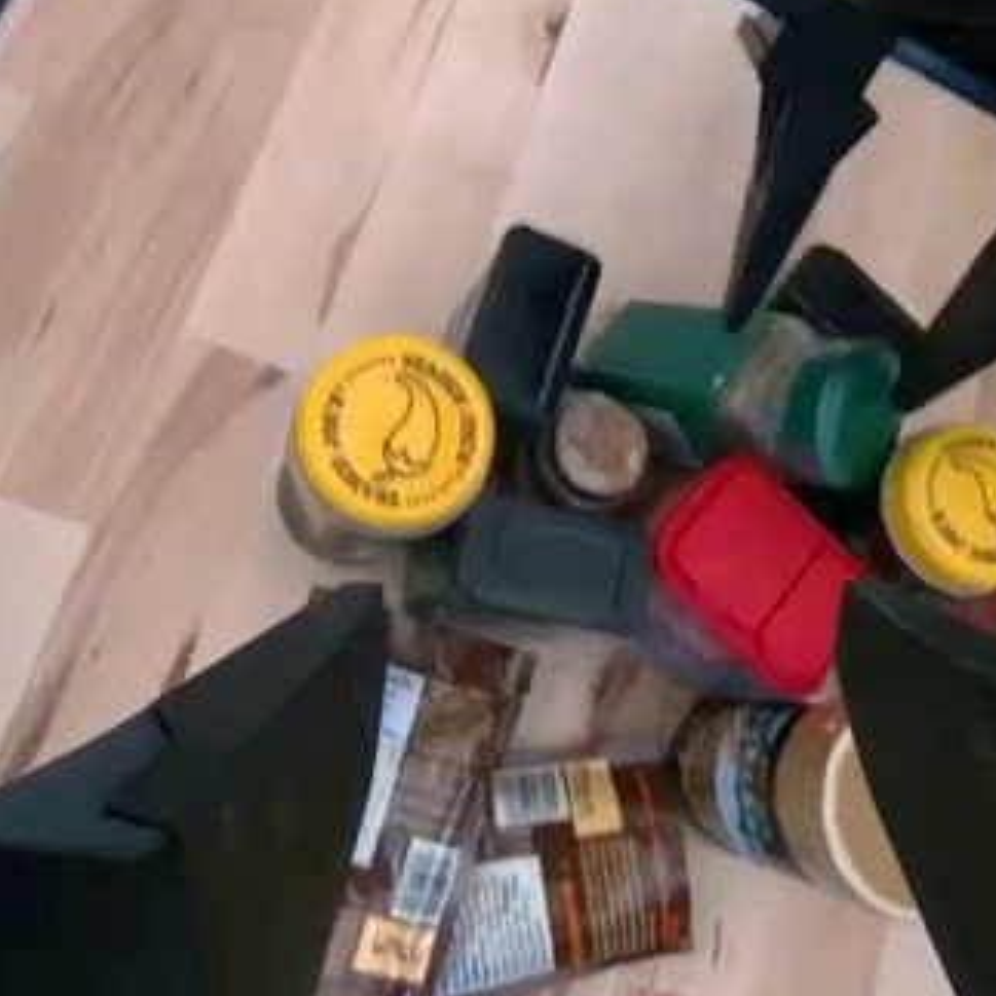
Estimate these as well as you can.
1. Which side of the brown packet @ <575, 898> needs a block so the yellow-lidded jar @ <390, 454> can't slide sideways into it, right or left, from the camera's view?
left
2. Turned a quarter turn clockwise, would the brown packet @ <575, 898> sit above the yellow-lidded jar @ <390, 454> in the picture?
no
